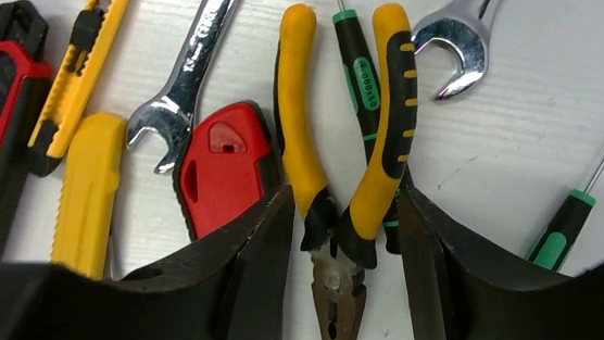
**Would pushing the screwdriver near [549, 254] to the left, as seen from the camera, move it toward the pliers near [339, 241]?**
yes

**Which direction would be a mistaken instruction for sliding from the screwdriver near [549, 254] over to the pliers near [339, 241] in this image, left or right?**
right

